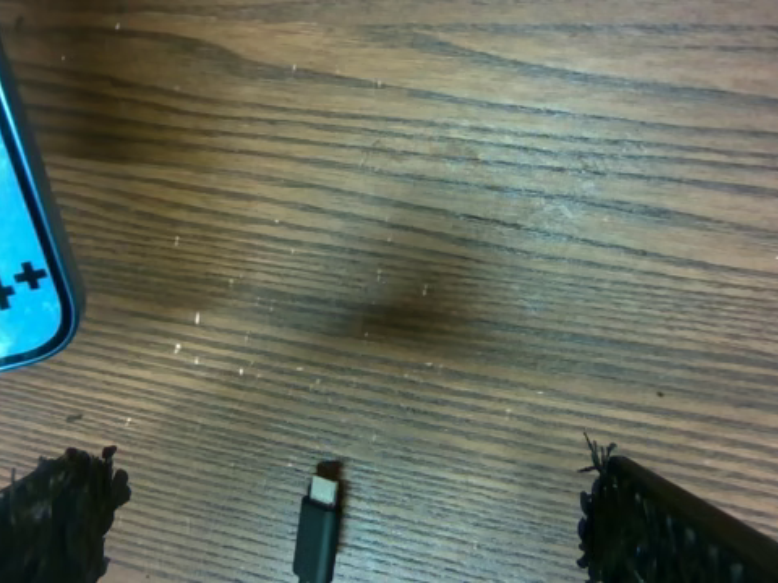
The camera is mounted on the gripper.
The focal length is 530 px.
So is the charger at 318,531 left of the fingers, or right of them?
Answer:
My answer: left.
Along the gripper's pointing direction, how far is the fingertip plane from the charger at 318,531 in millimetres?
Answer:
31 mm in the pointing direction.
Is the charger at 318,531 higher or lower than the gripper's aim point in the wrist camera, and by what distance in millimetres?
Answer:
Looks like 49 mm down.
